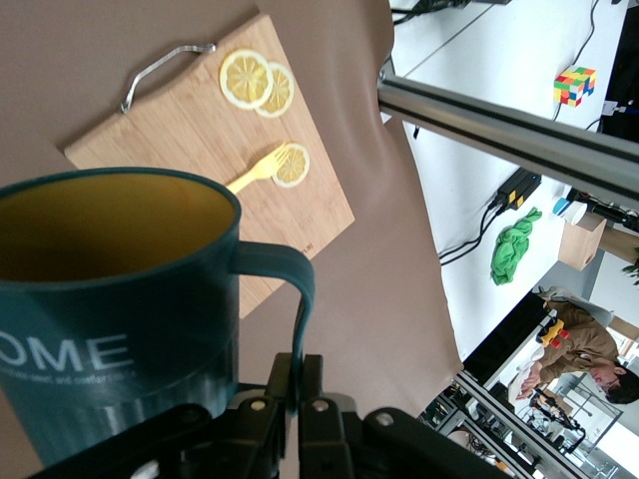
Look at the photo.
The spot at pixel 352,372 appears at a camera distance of 0.932 m.
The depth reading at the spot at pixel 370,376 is 1.001 m.
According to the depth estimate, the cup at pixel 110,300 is 0.092 m from the camera.
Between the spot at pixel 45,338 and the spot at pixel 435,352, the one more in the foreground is the spot at pixel 45,338.
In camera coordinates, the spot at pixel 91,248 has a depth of 0.157 m.
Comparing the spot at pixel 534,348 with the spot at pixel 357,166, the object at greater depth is the spot at pixel 534,348.
